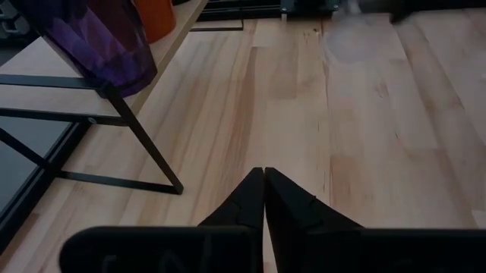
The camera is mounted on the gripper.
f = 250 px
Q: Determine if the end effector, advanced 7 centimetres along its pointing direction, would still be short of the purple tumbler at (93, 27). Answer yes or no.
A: yes
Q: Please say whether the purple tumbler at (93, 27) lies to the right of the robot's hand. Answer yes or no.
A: no
